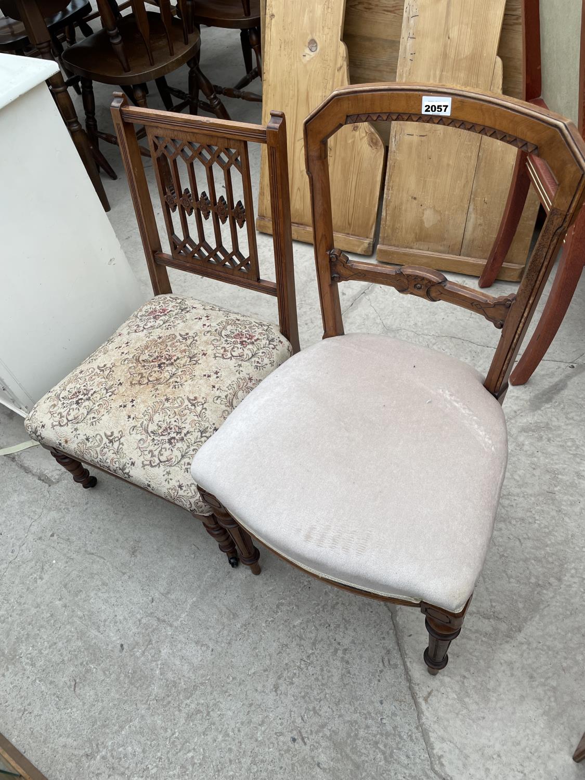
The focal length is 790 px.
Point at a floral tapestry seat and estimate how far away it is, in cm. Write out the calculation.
Location: (158, 393)
Edge pixels: (62, 452), (268, 323)
Size in pixels = sqrt((268 - 62)^2 + (452 - 323)^2) = 243 px
Real size: about 46.0 cm
Distance from the camera = focal length * real size / size in pixels = 790 * 46.0 / 243 = 149.5 cm
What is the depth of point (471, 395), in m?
1.341
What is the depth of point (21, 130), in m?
1.512
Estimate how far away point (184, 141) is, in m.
1.450
